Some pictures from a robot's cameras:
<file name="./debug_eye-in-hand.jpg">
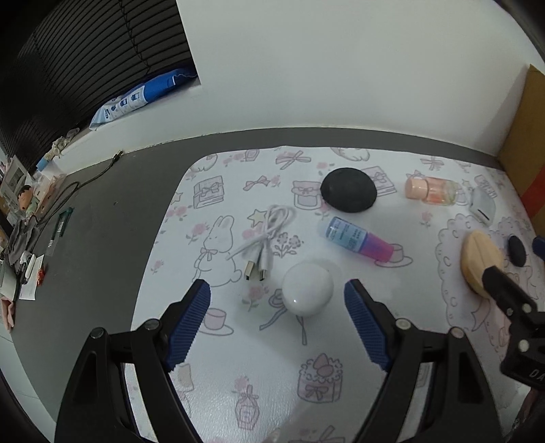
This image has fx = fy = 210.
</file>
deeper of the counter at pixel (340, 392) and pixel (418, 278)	pixel (418, 278)
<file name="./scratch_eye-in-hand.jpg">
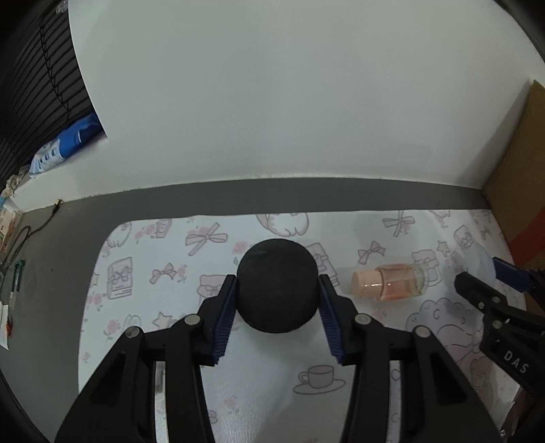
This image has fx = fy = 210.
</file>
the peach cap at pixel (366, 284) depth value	13 cm
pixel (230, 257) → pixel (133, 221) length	13 cm
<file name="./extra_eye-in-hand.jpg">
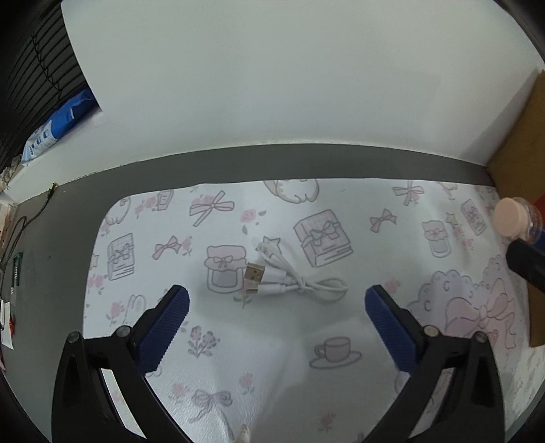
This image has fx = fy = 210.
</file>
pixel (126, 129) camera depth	16 cm
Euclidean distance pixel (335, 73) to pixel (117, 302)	27 cm
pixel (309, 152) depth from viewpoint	20 cm
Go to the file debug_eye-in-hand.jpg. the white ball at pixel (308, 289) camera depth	13 cm
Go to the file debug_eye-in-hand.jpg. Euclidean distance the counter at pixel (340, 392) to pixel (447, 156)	31 cm
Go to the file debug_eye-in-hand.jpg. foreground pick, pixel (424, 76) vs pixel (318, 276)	pixel (318, 276)
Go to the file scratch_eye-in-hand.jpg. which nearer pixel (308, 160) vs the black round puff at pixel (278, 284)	the black round puff at pixel (278, 284)
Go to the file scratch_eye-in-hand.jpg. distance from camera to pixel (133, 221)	20 cm
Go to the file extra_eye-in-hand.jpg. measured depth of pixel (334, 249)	15 cm
